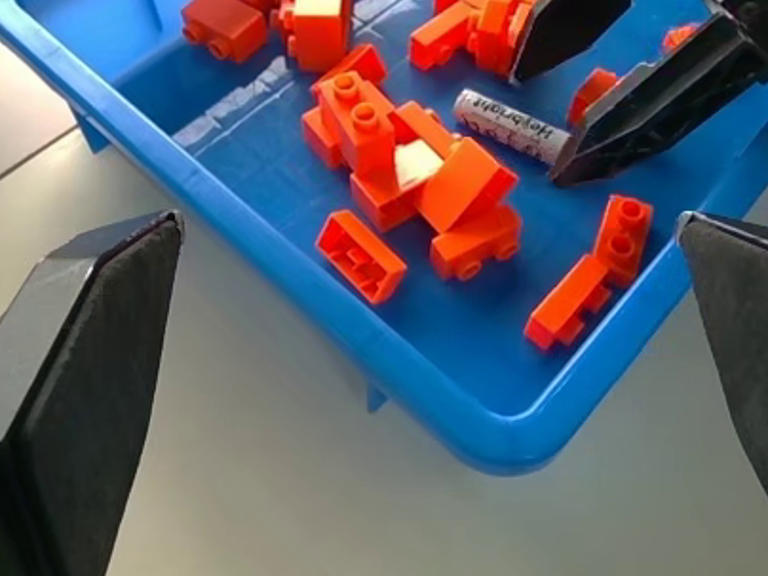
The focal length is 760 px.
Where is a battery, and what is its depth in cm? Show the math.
Location: (493, 120)
Opposite edges: (456, 103), (560, 150)
Size in the image = sqrt((560 - 456)**2 + (150 - 103)**2) = 114 px
Physical size ~ 4.0 cm
Distance from the camera = focal length * physical size / size in the image = 760 * 4.0 / 114 = 26.7 cm
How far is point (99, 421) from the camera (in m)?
0.07
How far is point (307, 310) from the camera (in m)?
0.18
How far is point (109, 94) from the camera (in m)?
0.21
